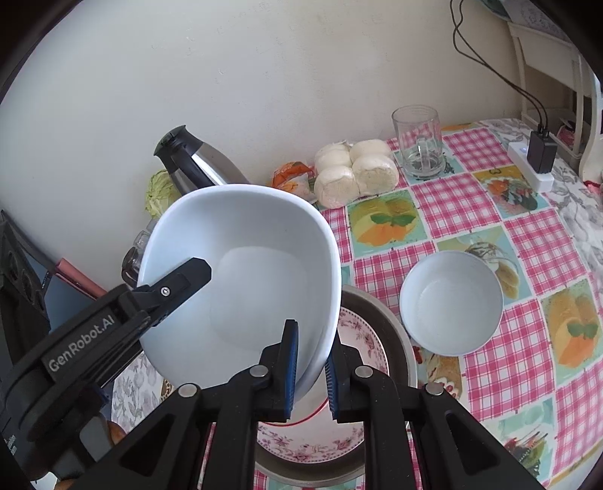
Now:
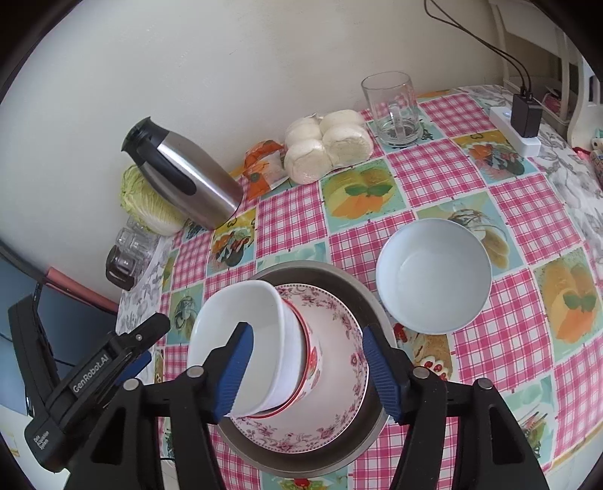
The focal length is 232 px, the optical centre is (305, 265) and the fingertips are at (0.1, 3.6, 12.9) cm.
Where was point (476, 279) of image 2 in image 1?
[489, 307]
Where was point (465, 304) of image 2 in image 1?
[478, 330]
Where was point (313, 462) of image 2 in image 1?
[329, 472]
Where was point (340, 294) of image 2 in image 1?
[365, 316]
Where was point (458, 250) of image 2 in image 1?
[474, 280]
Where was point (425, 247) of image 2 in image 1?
[444, 277]
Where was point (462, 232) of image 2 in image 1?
[478, 264]
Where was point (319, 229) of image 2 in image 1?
[344, 253]
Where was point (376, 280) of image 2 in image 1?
[399, 305]
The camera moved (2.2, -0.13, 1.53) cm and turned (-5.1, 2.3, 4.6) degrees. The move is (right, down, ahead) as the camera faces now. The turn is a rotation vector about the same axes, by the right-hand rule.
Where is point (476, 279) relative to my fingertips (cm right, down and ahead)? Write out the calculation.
Same point in image 1: (489, 307)
Lens distortion: too large to triangulate
Depth by eye ~ 17.6 cm
Right of the camera ~ 16.2 cm
Down from the camera ~ 1.3 cm
From the fingertips = (right, down, depth) - fingertips = (16.2, 1.3, 17.6) - (0.1, 3.6, 12.9) = (16.1, -2.3, 4.7) cm
Between the fingers? no
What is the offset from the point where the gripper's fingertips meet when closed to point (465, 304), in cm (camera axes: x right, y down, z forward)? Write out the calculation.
Same point in image 1: (478, 330)
Lens distortion: too large to triangulate
Depth by eye ~ 17.8 cm
Right of the camera ~ 15.0 cm
Down from the camera ~ 3.6 cm
From the fingertips = (right, down, depth) - fingertips = (15.0, 3.6, 17.8) - (0.1, 3.6, 12.9) = (14.9, 0.0, 4.9) cm
Between the fingers? no
